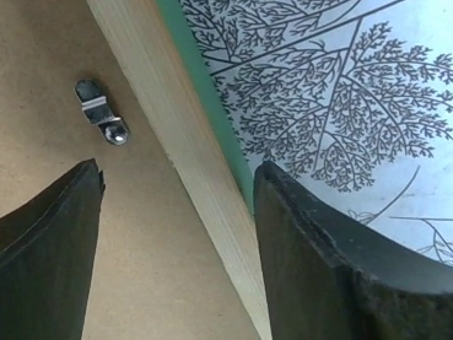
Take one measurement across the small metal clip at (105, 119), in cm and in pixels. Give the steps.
True span ≈ 2.3 cm
Edge pixels: (79, 81), (122, 144)
Span in pixels = sqrt((122 - 79)^2 + (144 - 81)^2) = 76 px
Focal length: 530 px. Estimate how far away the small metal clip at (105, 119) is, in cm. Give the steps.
Depth = focal length * true span / span in pixels = 530 * 2.3 / 76 = 16.0 cm
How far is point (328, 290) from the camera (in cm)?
7.3
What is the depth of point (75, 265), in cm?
11.4
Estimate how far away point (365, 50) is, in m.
0.143
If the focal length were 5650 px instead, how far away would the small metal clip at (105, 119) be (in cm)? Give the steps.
Depth = focal length * true span / span in pixels = 5650 * 2.3 / 76 = 171.0 cm
